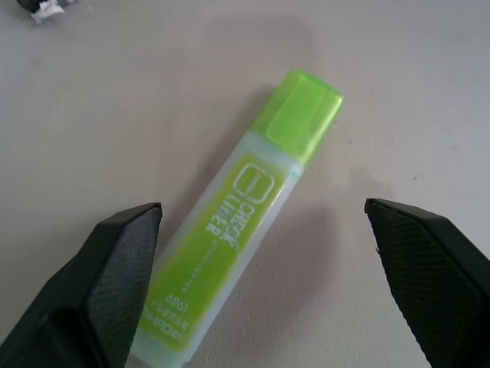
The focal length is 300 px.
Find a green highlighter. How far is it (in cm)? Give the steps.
Position in the image: (238, 222)
Endpoints: (198, 201), (261, 238)
Size in pixels = sqrt((261 - 198)**2 + (238 - 201)**2) = 73 px
Real size ~ 2.3 cm
Depth = focal length * real size / size in pixels = 300 * 2.3 / 73 = 9.5 cm
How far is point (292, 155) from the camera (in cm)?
10.1
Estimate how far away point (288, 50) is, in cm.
13.0
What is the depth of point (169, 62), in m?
0.123
